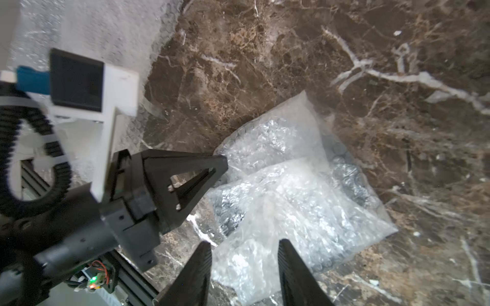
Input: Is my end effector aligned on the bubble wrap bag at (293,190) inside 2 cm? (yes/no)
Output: no
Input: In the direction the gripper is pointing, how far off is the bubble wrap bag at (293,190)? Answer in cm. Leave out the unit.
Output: 6.7
